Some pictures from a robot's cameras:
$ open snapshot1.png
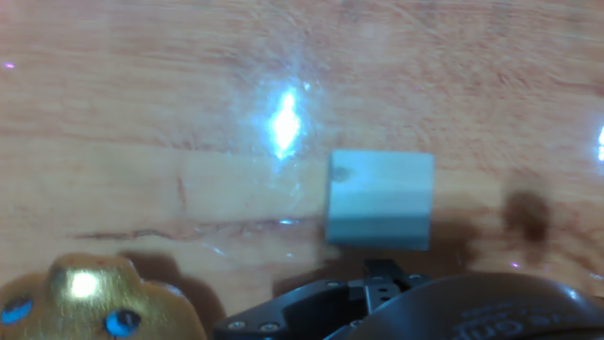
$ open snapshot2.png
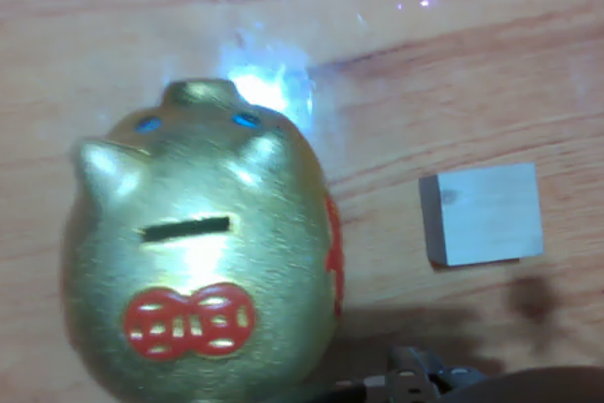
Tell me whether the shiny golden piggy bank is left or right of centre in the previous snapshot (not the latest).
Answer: left
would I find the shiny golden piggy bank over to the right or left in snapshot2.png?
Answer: left
